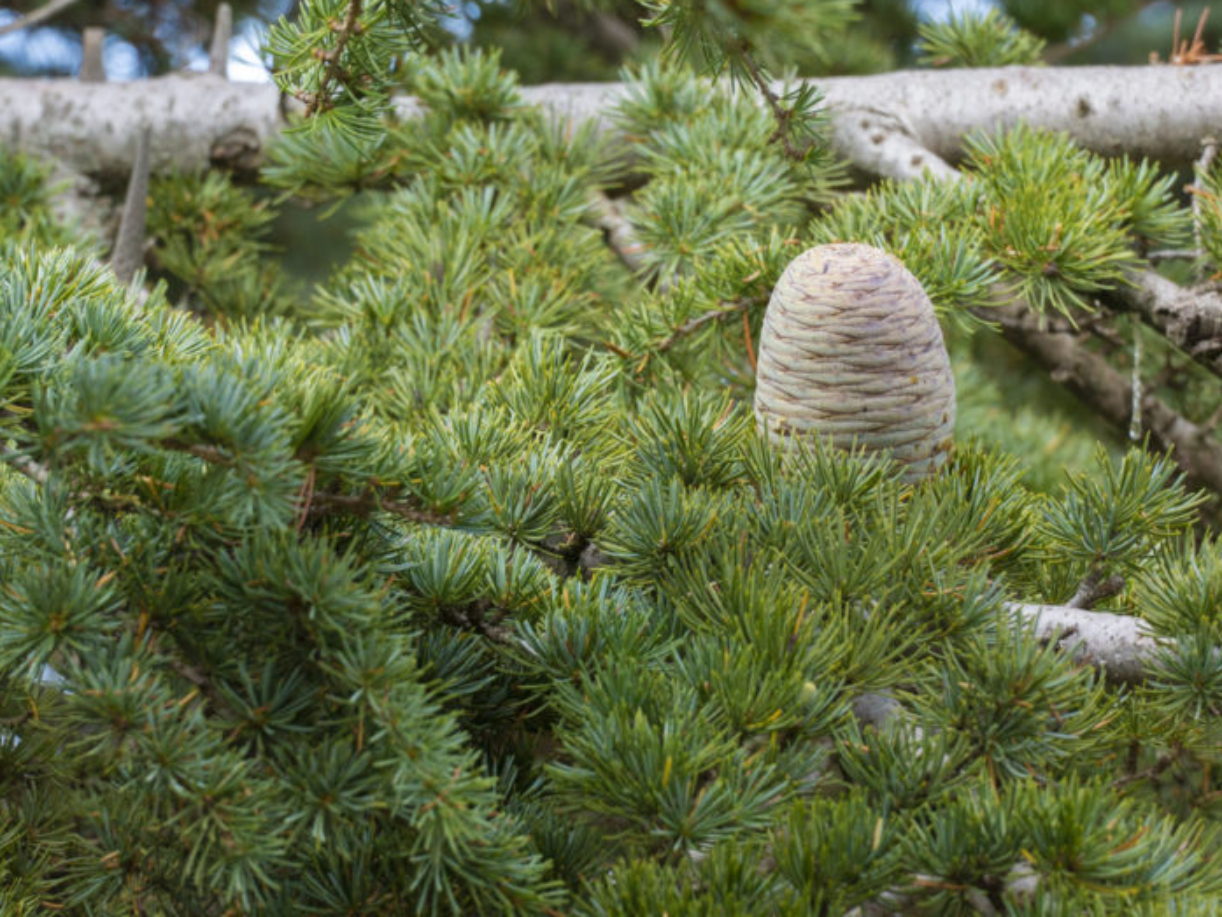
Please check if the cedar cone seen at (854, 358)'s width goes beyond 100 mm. No.
